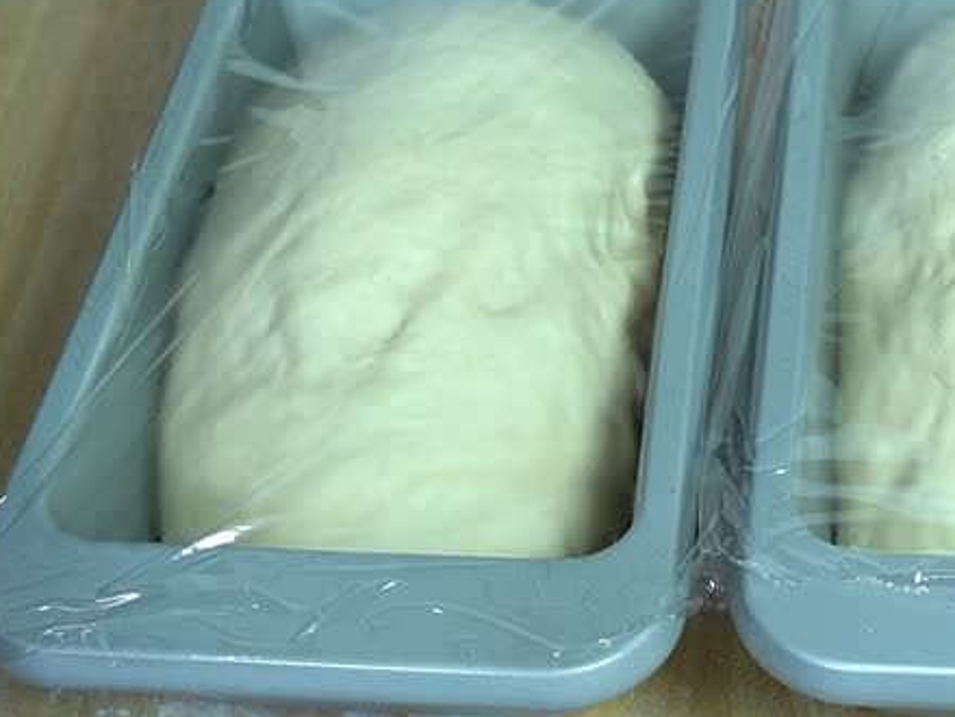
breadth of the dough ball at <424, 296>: 0.108 m
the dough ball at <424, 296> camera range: 0.478 m
